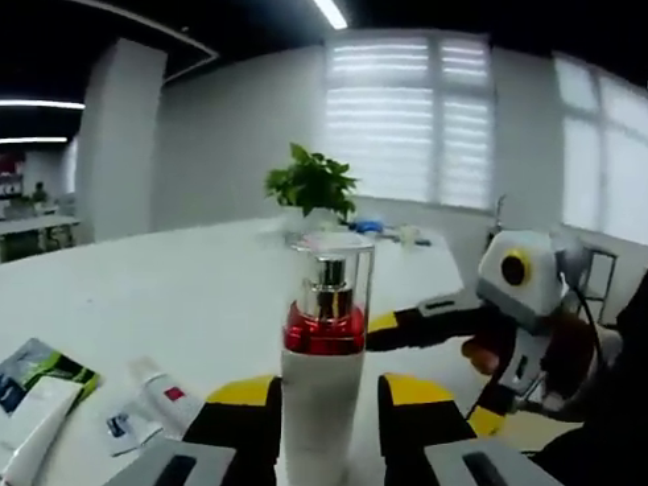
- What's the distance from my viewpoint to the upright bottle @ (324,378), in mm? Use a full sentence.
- The range from the camera to the upright bottle @ (324,378) is 115 mm.
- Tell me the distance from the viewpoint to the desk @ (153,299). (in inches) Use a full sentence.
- In this image, the depth of the desk @ (153,299) is roughly 16.2 in.
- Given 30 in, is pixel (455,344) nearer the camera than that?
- yes
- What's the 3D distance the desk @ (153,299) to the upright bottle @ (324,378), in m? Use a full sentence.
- In the real scene, the desk @ (153,299) and the upright bottle @ (324,378) are separated by 0.420 m, point to point.
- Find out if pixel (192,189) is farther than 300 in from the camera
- no
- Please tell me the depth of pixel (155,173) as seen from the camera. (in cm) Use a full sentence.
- From the viewpoint of this photo, pixel (155,173) is 336.9 cm away.
